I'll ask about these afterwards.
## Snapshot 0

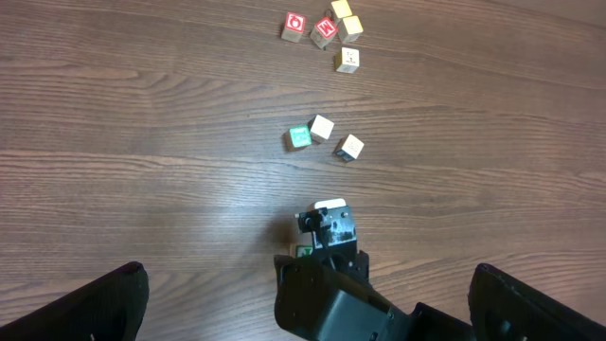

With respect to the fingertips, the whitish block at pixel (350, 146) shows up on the right side of the frame.
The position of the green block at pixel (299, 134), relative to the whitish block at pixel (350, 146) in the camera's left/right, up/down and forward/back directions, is 80 mm to the left, 17 mm up and 23 mm back.
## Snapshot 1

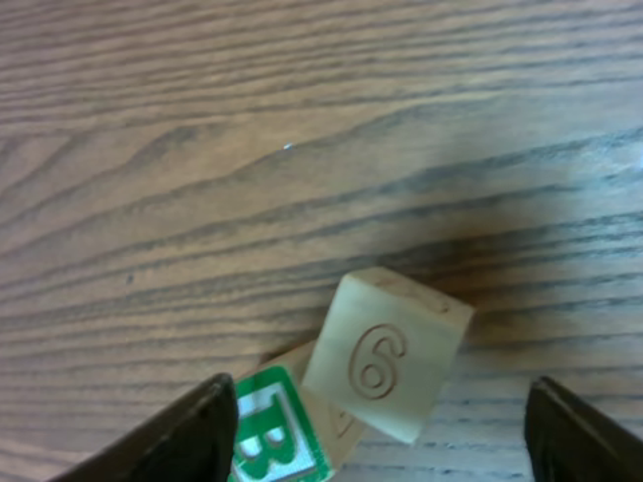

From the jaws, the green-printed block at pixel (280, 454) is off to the left as seen in the photo.
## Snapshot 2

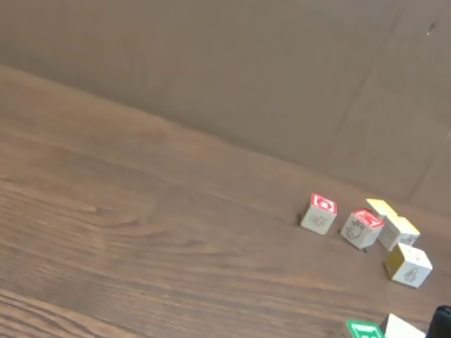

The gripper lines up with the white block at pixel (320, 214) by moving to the right.
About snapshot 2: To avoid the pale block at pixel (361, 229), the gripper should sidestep left.
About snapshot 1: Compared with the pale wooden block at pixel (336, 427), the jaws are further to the right in the image.
